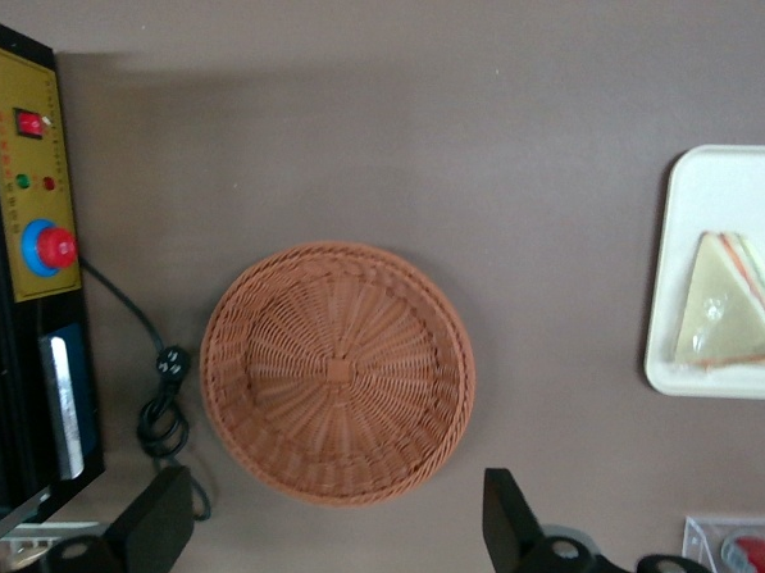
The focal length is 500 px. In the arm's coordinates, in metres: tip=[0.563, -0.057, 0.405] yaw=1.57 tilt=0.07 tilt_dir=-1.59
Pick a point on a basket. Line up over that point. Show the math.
Basket: pixel (337, 372)
Spot straight below the gripper: (390, 304)
Offset right in the image: about -0.061 m
Offset up in the image: about -0.079 m
Image right, in the arm's axes = (cos(yaw), sin(yaw)) = (cos(1.57), sin(1.57)) = (0.001, 1.000)
Image up, in the arm's axes = (-sin(yaw), cos(yaw)) = (-1.000, 0.001)
Move = offset right * image right + offset up * image up = -0.061 * (0.001, 1.000) + (-0.079) * (-1.000, 0.001) = (0.079, -0.061) m
New position = tip + move = (0.563, -0.057) + (0.079, -0.061) = (0.642, -0.118) m
Distance to move = sqrt(0.079^2 + (-0.061)^2) = 0.100 m
Already lined up (within 0.02 m)? 0.100 >= 0.02, so no
